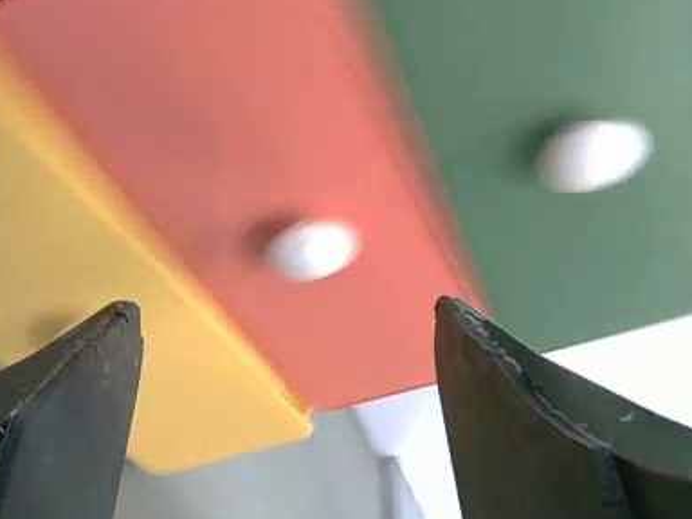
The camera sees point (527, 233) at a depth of 198 mm.
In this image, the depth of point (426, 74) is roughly 154 mm.
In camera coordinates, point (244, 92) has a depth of 152 mm.
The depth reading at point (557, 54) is 154 mm.
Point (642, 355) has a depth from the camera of 673 mm.
